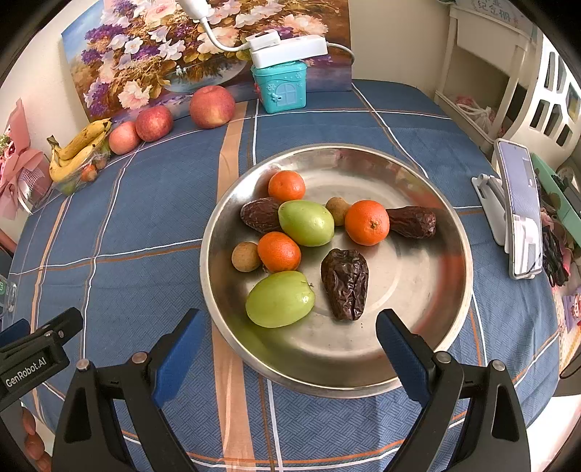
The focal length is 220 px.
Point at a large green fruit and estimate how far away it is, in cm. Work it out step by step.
Pixel: (283, 297)
Opposite edges: (249, 317), (308, 284)
Size in pixels = √((308 - 249)² + (317 - 284)²) = 68 px
True size ≈ 4.8 cm
Depth = focal length × true size / size in pixels = 220 × 4.8 / 68 = 15.5 cm
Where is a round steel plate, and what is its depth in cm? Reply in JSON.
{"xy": [321, 356], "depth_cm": 15.5}
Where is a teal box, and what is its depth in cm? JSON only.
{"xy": [281, 84], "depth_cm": 27.3}
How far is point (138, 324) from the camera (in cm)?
17.8
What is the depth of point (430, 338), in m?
0.14
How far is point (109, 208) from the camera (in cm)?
26.0
